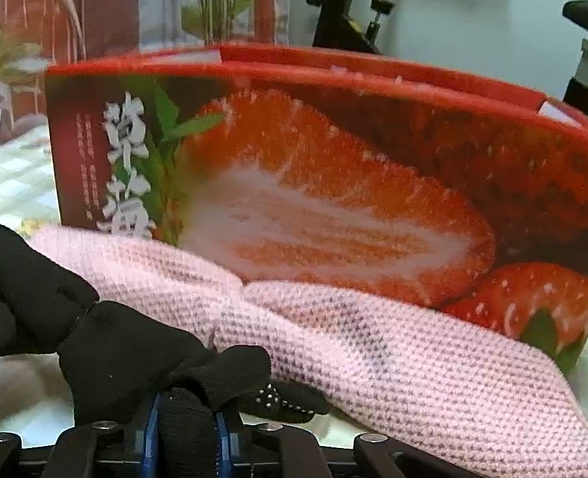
Query: Range to the spot at (523, 427)? (Unit: centimeters)
Result: 17.0 cm
Query: What's the spatial distance between the spot at (474, 164) and the spot at (327, 13)? (Unit: centimeters)
Result: 103.0 cm
Query: quick q: the spot at (184, 250) farther from cam than the spot at (327, 13)? Return a boolean.
Result: false
